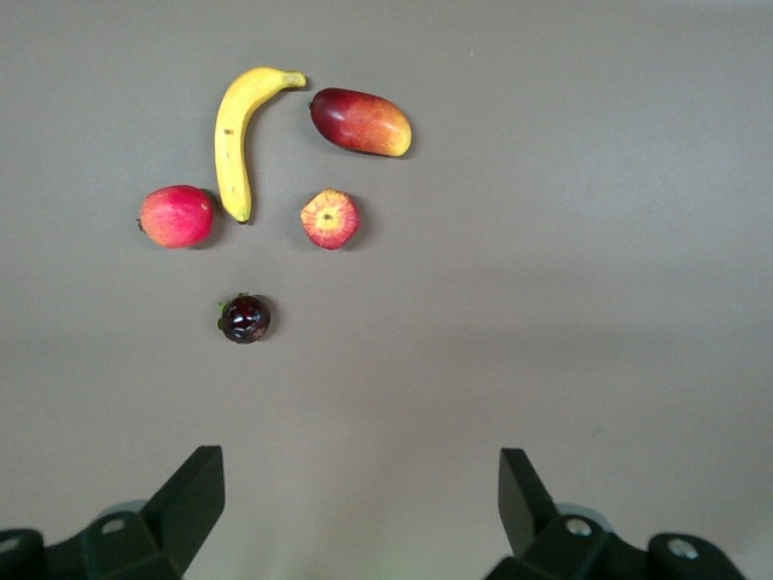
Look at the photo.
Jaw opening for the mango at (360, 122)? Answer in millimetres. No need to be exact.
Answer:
65 mm
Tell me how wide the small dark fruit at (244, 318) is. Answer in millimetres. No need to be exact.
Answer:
59 mm
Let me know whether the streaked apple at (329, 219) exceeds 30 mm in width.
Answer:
yes
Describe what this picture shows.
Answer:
A banana, a mango, two reddish round fruits and a small dark fruit with green leaves at its top lie on a plain surface, with two black gripper fingers at the bottom edge.
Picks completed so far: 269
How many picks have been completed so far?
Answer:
So far, 269 picks have been completed.
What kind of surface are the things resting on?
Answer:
They are resting on a plain, smooth grey surface.
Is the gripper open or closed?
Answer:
It is open.
